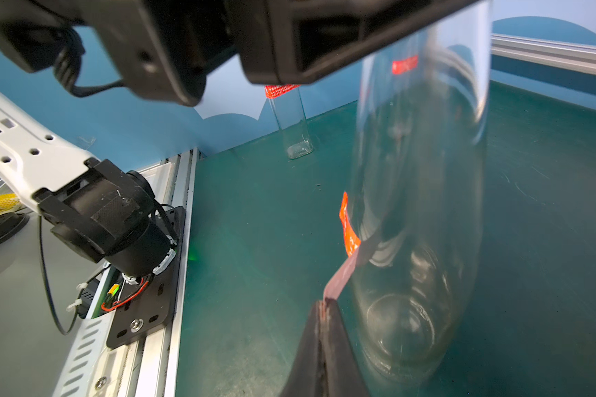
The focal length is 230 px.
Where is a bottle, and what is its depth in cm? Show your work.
Position in the image: (289, 116)
Endpoints: (277, 123), (305, 116)
Size in pixels = √((305 - 277)² + (123 - 116)²) = 29 px
Actual size ≈ 5.3 cm
Distance from the camera = focal length × actual size / size in pixels = 230 × 5.3 / 29 = 42.0 cm
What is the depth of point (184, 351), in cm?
25.7
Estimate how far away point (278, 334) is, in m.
0.251
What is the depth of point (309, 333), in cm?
7.5
